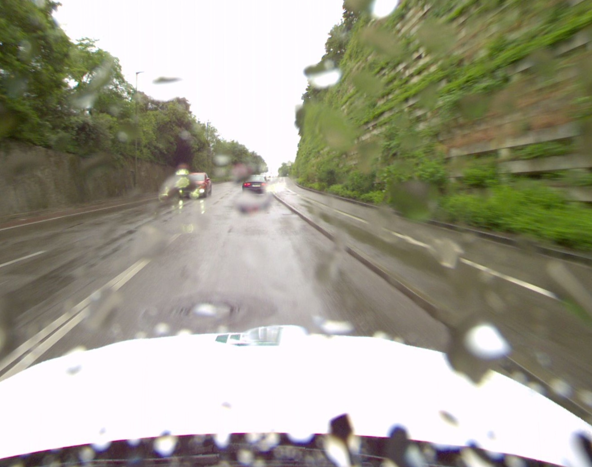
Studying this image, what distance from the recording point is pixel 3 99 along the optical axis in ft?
43.1

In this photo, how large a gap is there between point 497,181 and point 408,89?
8513mm

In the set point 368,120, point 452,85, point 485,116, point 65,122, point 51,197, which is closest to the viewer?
point 485,116

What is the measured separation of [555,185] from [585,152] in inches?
34.7

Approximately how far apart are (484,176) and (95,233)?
10.0 metres

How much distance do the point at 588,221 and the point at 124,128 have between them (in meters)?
22.6

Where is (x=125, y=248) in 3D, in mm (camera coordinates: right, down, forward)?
(-3557, 297, 8804)

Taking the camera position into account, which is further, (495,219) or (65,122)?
(65,122)

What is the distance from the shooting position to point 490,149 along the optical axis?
37.6ft

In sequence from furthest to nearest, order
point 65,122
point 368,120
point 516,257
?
point 368,120 > point 65,122 > point 516,257

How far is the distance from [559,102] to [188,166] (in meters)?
38.9

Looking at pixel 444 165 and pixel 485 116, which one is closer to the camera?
pixel 485 116

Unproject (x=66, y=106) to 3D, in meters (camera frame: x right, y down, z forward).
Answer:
(-12.11, -6.53, 21.01)

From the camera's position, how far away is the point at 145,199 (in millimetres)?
24958

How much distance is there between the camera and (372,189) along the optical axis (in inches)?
776

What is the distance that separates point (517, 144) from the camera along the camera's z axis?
10367mm

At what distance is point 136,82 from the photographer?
26.3 meters

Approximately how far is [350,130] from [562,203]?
18.3m

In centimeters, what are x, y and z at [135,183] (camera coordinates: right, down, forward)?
(-1052, -321, 2719)

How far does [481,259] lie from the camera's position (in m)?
7.22

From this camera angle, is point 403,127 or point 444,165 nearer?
point 444,165

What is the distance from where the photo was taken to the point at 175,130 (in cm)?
3248

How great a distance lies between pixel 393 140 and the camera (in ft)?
60.3
